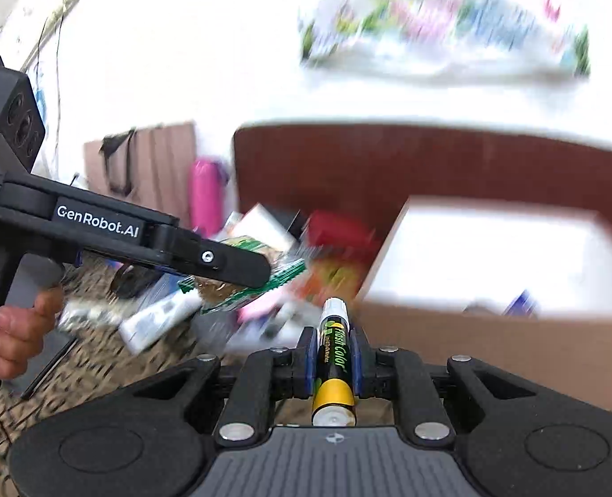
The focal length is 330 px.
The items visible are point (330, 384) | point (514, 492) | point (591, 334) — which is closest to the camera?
point (514, 492)

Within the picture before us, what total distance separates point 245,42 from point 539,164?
1.810 ft

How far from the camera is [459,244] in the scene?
0.464m

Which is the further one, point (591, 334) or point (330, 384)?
point (591, 334)

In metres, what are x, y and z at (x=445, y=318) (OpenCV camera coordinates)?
(0.104, 0.053, 0.231)

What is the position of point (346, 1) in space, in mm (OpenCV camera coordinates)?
(53, -376, 403)

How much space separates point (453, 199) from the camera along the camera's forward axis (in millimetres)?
463

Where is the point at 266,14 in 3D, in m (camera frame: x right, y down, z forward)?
(-0.083, -0.437, 0.509)

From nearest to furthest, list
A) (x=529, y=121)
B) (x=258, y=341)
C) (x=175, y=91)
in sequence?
(x=258, y=341) < (x=529, y=121) < (x=175, y=91)

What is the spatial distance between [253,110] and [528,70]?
48.0cm

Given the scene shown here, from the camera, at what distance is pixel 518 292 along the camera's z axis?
1.367 feet

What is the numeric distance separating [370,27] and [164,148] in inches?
17.43

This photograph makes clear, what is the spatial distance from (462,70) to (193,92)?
52.9 cm

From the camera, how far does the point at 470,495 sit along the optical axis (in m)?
0.035

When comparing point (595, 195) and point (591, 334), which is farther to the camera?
point (595, 195)

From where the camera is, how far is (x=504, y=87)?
15.52 inches

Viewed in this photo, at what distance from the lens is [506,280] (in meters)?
0.450

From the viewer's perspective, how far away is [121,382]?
32.2 cm

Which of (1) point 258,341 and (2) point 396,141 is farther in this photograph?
(2) point 396,141

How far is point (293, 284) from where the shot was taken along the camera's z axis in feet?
1.166

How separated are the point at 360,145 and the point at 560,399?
1.628 feet

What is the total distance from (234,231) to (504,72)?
47.3 centimetres

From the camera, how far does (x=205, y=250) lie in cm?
13.3
